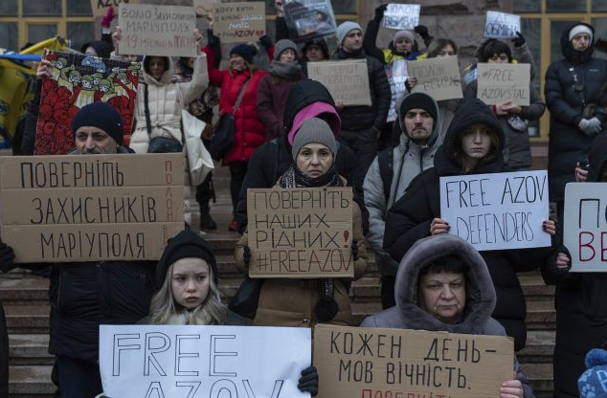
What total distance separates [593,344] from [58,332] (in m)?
2.42

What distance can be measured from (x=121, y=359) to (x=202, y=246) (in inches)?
21.9

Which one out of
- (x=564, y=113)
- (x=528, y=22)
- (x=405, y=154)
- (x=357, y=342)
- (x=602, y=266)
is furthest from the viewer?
(x=528, y=22)

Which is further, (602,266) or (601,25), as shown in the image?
(601,25)

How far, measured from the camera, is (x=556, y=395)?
4.73 metres

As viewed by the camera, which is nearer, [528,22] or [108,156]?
[108,156]

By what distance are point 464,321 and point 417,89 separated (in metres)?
4.52

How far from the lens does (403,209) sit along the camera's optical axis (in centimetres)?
473

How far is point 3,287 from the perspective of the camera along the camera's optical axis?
735 cm

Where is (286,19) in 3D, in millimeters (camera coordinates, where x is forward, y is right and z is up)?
(9462, -160, 1705)

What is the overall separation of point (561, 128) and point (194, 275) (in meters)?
4.94

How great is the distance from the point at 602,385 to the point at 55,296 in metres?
2.52

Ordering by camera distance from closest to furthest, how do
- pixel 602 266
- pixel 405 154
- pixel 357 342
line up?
1. pixel 357 342
2. pixel 602 266
3. pixel 405 154

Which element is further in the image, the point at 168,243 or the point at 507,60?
the point at 507,60

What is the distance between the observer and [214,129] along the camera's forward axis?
8.56m

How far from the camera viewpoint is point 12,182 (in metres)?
4.52

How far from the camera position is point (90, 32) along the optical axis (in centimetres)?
1256

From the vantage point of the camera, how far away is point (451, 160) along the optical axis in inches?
184

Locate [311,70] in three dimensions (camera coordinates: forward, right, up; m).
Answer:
(8.18, 0.07, 1.06)

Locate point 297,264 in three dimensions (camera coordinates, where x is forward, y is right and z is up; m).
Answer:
(4.46, -0.03, -0.29)

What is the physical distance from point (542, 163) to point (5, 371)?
30.4ft

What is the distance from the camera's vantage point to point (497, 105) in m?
7.73

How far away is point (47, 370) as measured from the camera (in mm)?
6541
